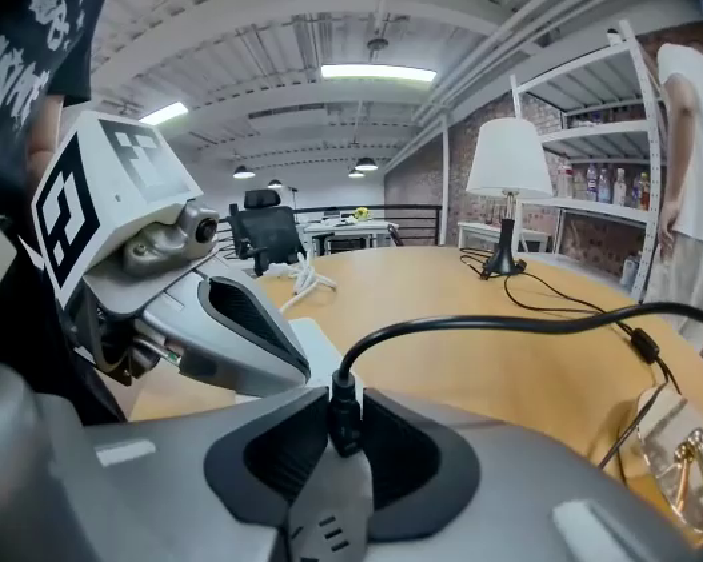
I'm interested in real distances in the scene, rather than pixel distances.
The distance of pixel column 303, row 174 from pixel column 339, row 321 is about 5.15 meters.
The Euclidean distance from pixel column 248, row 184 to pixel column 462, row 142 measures 4.70 meters.
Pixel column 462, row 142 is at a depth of 2.36 meters.
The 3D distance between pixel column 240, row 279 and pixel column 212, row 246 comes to 0.03 meters.
